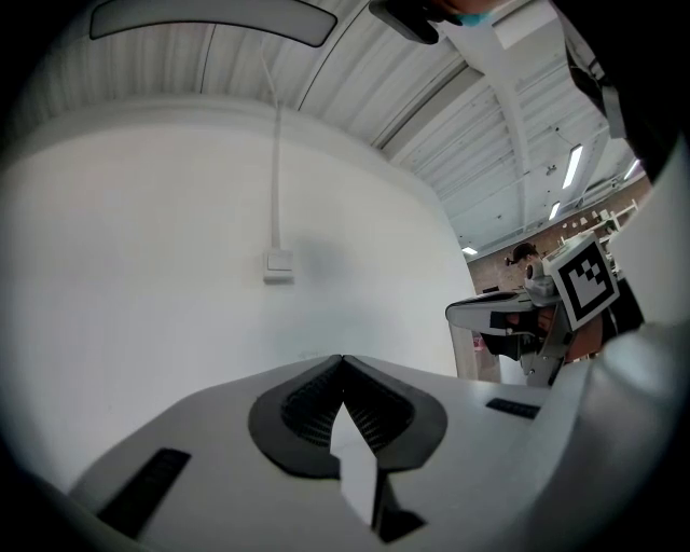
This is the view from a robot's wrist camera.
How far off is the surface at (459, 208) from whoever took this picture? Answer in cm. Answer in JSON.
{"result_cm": 227.9}
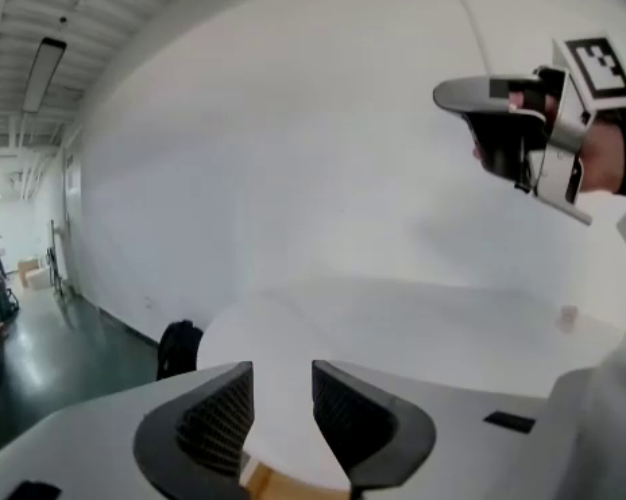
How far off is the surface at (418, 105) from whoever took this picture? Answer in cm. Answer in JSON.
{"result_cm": 53.7}
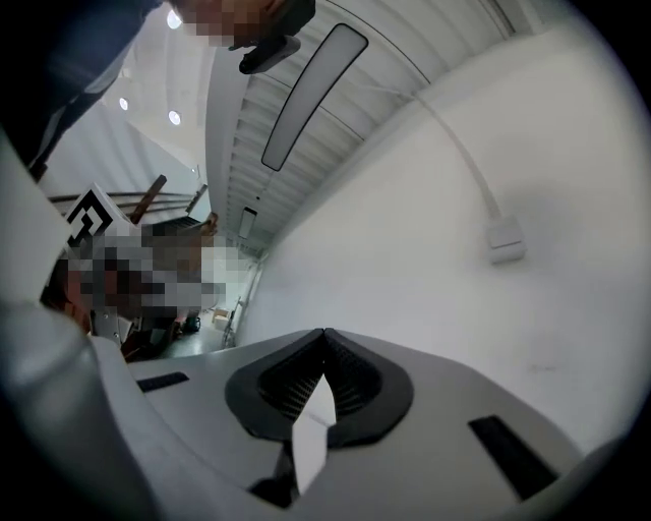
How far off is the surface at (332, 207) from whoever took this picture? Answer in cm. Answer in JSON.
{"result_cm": 110.2}
